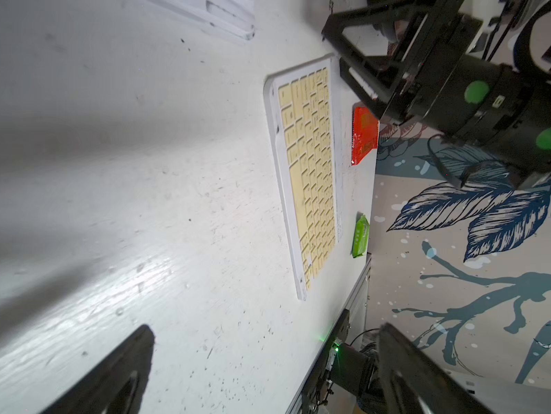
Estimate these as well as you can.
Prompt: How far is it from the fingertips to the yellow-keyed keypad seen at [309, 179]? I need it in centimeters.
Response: 19.7

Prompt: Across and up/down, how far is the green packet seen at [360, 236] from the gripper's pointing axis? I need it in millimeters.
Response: right by 193, down by 178

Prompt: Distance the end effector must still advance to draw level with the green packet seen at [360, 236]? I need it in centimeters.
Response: 32.3

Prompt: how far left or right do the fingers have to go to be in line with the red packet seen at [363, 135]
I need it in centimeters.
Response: right by 16.2

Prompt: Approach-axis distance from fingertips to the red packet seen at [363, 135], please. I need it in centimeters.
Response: 31.9

